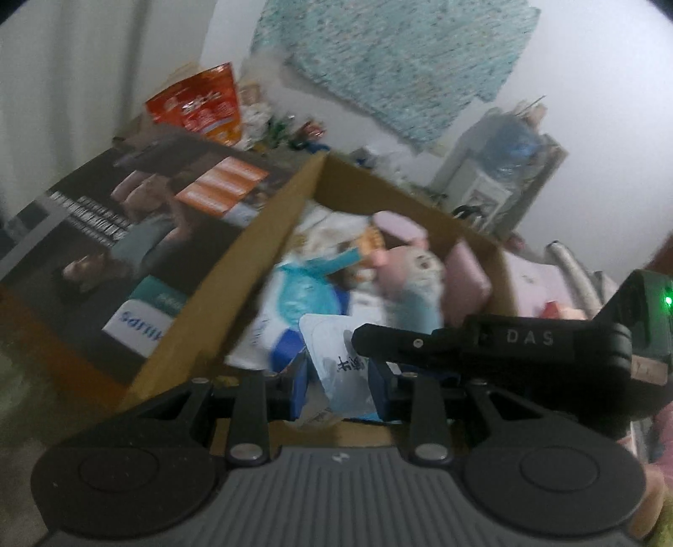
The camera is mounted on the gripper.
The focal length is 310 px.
- Range to the point at column 575, row 173?
a. 314.7 centimeters
b. 72.3 centimeters
c. 656.5 centimeters
d. 150.8 centimeters
- d. 150.8 centimeters
- Estimate the camera's range to the point at column 292, row 394.
a. 9.8 centimeters
b. 6.6 centimeters
c. 14.4 centimeters
- a. 9.8 centimeters
- In this picture, how far from the camera is the point at column 314, row 211?
a. 37.1 centimeters
b. 17.9 centimeters
- a. 37.1 centimeters
- How far does the point at column 292, row 394 sit from the point at column 314, row 211?
a. 20.8 centimeters
b. 30.2 centimeters
- b. 30.2 centimeters
